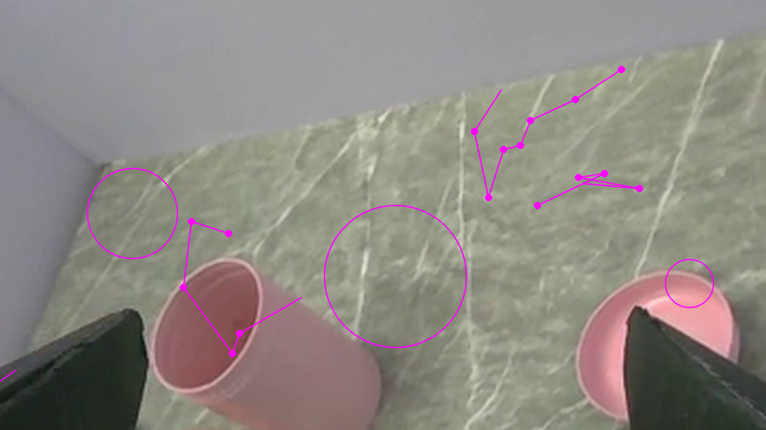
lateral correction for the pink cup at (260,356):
left
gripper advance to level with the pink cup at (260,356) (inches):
9
